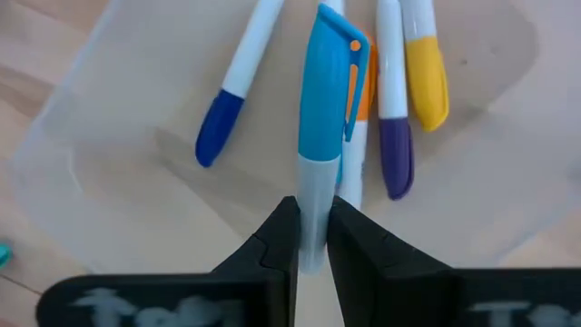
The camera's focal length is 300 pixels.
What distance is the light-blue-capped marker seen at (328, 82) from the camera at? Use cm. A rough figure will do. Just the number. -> 7
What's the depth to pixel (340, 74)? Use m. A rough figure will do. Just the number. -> 0.07
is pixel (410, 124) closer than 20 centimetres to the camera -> Yes
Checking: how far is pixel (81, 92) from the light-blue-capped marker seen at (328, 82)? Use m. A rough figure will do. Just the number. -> 0.15
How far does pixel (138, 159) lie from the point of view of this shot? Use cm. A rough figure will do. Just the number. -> 16
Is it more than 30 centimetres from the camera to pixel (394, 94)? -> No
